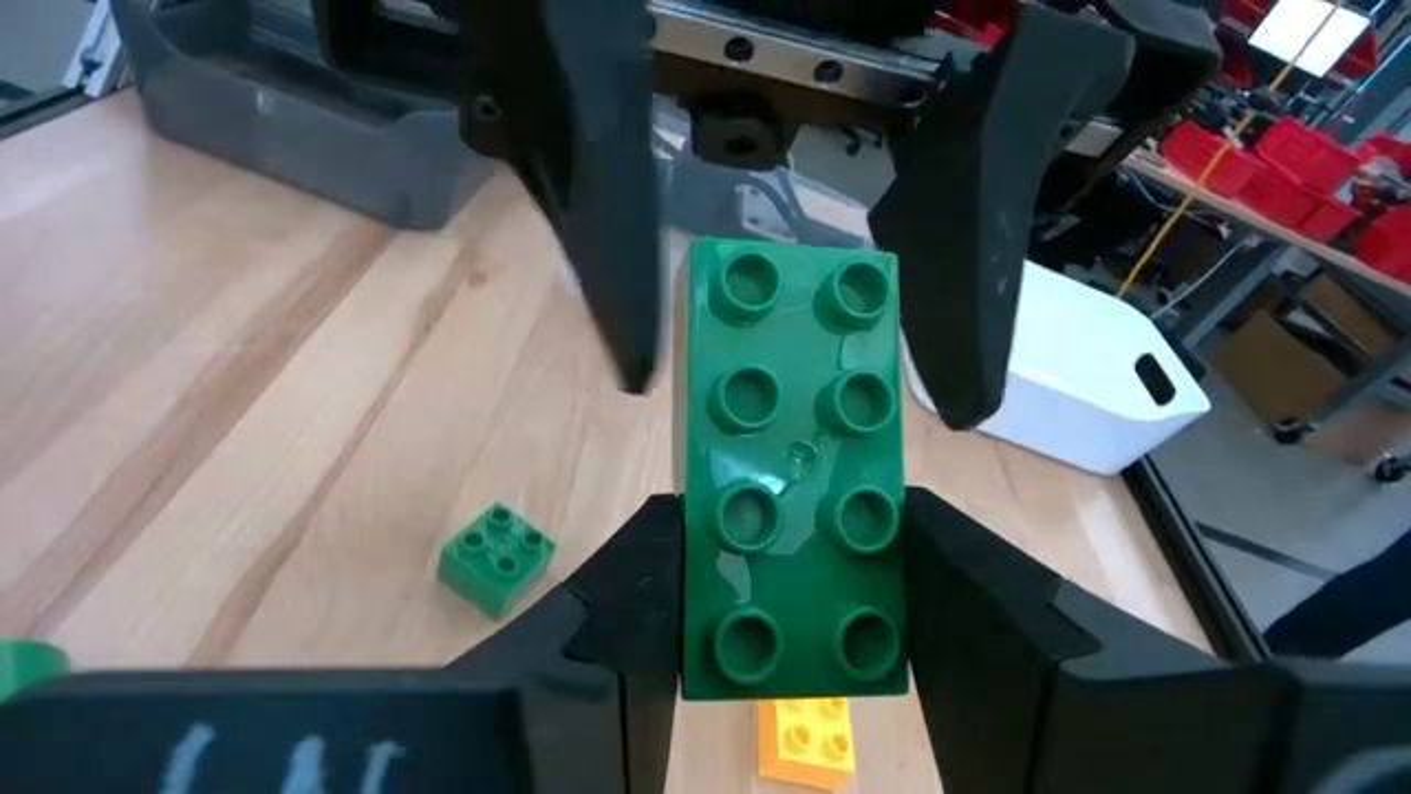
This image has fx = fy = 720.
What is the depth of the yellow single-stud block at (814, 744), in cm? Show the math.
Physical span ≈ 3.3 cm
Edge pixels: (759, 744), (852, 744)
Span in pixels = 852 − 759 = 93 px
Distance = focal length × physical span ÷ span in pixels = 720 × 3.3 ÷ 93 = 25.5 cm
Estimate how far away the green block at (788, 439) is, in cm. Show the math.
Physical span ≈ 6.2 cm
Edge pixels: (784, 246), (794, 696)
Span in pixels = √((794 − 784)² + (696 − 246)²) = 450 px
Distance = focal length × physical span ÷ span in pixels = 720 × 6.2 ÷ 450 = 9.9 cm
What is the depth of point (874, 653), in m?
0.09
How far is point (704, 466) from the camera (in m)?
0.10
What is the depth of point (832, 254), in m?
0.10
